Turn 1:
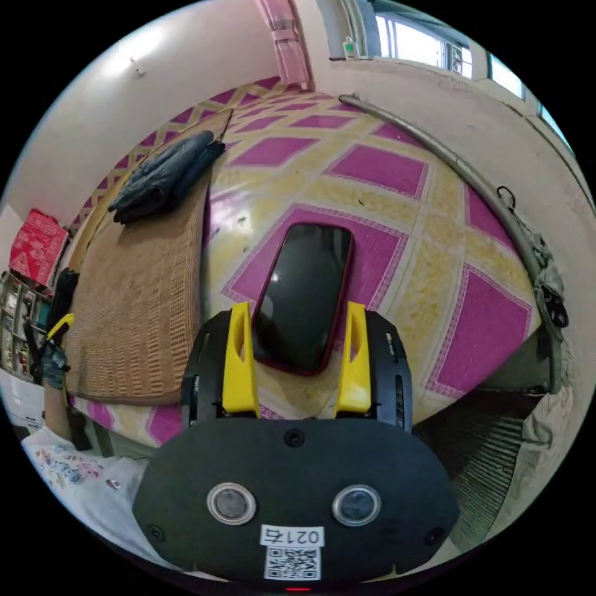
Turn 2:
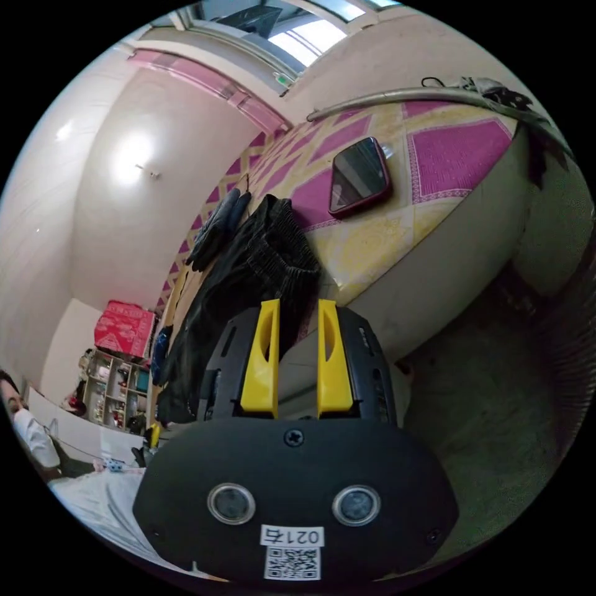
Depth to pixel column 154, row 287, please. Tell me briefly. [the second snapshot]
227.1 centimeters or so.
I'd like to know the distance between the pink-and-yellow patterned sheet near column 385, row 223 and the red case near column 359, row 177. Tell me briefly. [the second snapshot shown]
Somewhere around 9.8 centimeters.
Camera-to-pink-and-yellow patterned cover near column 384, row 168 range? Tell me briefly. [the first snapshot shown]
It's 26.6 centimeters away.
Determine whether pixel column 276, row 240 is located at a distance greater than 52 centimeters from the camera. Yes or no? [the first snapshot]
no
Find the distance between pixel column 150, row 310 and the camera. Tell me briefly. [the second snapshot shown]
Around 252.8 centimeters.
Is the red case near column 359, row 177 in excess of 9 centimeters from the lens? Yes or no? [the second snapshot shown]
yes
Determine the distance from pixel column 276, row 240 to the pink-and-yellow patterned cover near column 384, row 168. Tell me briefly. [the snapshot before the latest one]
~27.2 centimeters
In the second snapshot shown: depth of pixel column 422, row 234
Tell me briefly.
13.6 centimeters.
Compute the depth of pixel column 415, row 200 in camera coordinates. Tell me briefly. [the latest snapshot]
It's roughly 14.9 centimeters from the lens.
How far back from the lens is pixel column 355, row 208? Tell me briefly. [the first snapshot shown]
Estimated at 23.9 centimeters.
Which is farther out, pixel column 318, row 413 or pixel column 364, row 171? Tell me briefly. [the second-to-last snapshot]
pixel column 364, row 171
